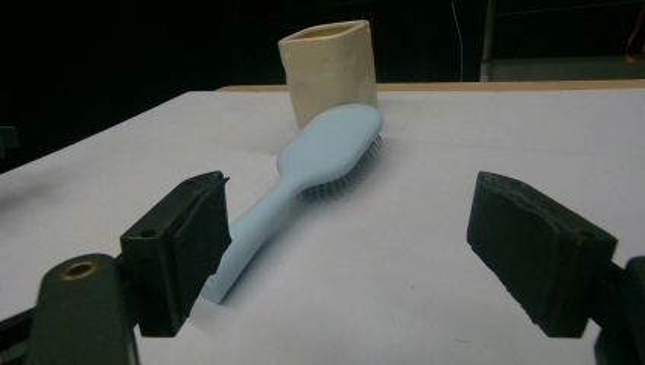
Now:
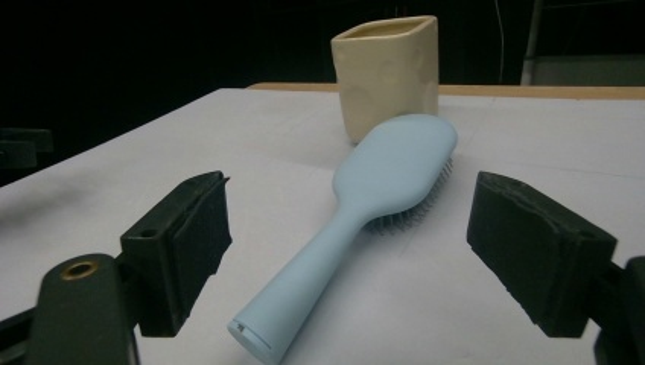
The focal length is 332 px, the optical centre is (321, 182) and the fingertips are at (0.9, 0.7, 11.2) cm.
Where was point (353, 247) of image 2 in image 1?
[291, 212]
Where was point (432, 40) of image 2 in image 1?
[365, 41]
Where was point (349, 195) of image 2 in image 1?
[288, 170]
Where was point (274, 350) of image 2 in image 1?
[218, 285]
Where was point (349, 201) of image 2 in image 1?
[288, 175]
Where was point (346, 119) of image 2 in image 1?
[295, 112]
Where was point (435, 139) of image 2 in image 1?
[364, 122]
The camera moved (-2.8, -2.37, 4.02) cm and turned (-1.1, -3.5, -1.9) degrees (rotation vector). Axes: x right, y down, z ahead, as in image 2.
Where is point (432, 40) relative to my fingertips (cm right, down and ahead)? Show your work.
In image 1: (365, 41)
Lens distortion: small
Without the rotation = (365, 41) rotated by (1.1, 3.5, 1.9) degrees = (391, 34)
Shift in x = 391 - 432 = -41 px
Pixels from centre = 391 - 321 = 70 px
Depth = (focal length * move right - pixels from centre * move ahead) / shift = (332 * (-2.8) - 70 * 4.02) / (-41) = (-929.6 - 281.4) / (-41) = -1211 / (-41) = 29.5 cm
Right of the camera = (x - centre x) * depth / focal length = (432 - 321) * 29.5 / 332 = 9.9 cm
Down from the camera = (y - centre y) * depth / focal length = (40 - 182) * 29.5 / 332 = -12.6 cm
From the fingertips = (right, down, depth) - fingertips = (9.9, -12.6, 29.5) - (0.9, 0.7, 11.2) = (9.0, -13.3, 18.3) cm
Between the fingers? no
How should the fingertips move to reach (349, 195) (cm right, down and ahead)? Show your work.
In image 1: (288, 170)
Lens distortion: small
Without the rotation = (288, 170) rotated by (1.1, 3.5, 1.9) degrees = (309, 163)
Shift in x = 309 - 349 = -40 px
Pixels from centre = 309 - 321 = -12 px
Depth = (focal length * move right - pixels from centre * move ahead) / shift = (332 * (-2.8) - (-12) * 4.02) / (-40) = (-929.6 - (-48.24)) / (-40) = -881.36 / (-40) = 22.0 cm
Right of the camera = (x - centre x) * depth / focal length = (349 - 321) * 22.0 / 332 = 1.9 cm
Down from the camera = (y - centre y) * depth / focal length = (195 - 182) * 22.0 / 332 = 0.9 cm
From the fingertips = (right, down, depth) - fingertips = (1.9, 0.9, 22.0) - (0.9, 0.7, 11.2) = (1.0, 0.2, 10.8) cm
Between the fingers? no
